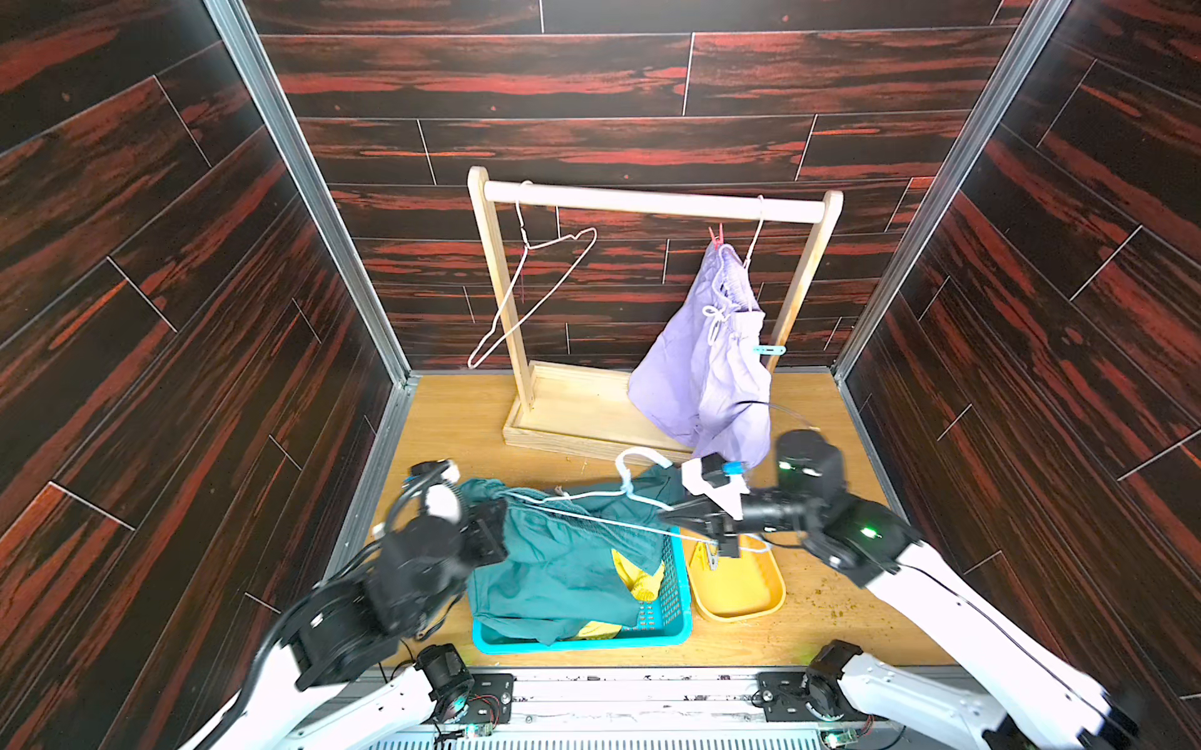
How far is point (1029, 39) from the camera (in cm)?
68.8
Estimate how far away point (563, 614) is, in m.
0.722
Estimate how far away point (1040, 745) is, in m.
0.412
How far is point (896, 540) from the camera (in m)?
0.477
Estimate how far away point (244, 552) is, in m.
0.712
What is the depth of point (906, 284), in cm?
101.7
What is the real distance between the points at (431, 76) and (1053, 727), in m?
1.098
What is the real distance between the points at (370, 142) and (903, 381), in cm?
117.0
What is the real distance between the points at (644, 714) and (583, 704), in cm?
10.1
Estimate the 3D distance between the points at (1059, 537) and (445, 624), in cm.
85.4
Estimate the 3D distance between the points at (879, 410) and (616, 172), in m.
0.814
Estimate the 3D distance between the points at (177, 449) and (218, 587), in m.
0.215
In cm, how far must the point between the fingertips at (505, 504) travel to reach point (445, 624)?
17.5
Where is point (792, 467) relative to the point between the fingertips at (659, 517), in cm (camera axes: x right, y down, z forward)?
13.0, -7.9, -11.4
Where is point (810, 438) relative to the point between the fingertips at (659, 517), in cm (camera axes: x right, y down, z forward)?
15.9, -11.0, -9.4
